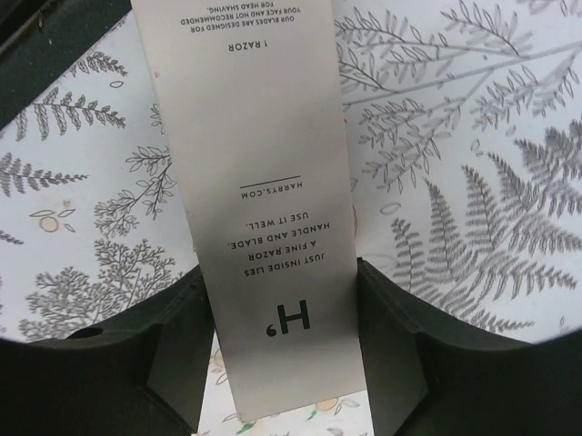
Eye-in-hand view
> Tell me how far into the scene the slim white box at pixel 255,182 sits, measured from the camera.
11.3 cm.
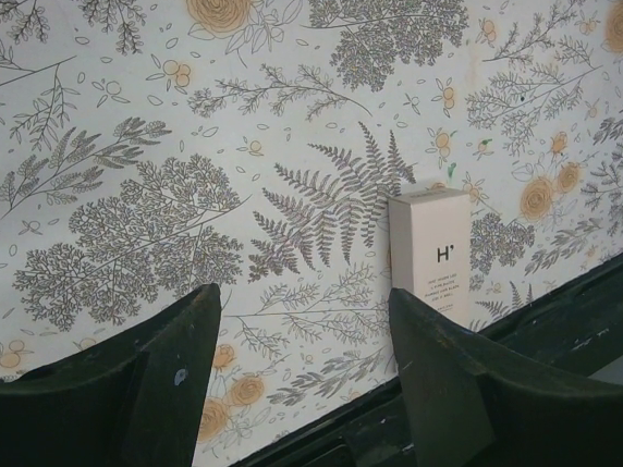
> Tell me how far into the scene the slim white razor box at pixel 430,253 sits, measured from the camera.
33.2 cm.
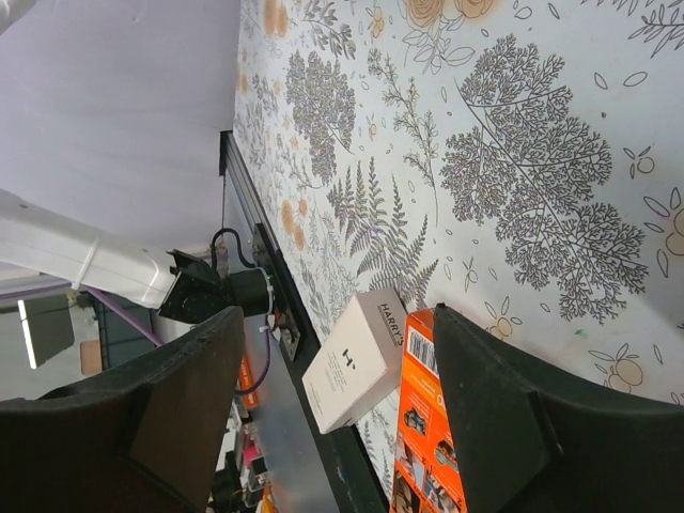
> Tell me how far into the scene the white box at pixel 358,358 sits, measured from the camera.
29.1 cm.
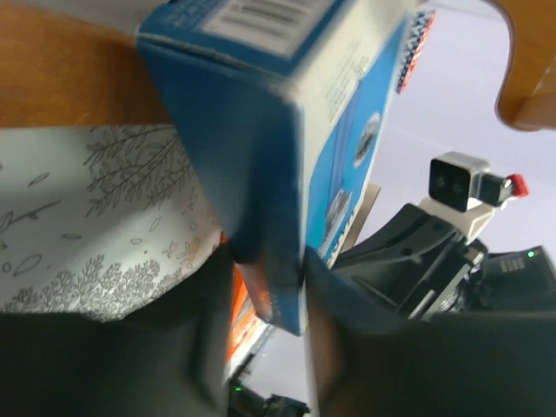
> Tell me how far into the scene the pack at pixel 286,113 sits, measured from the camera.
6.5 cm.
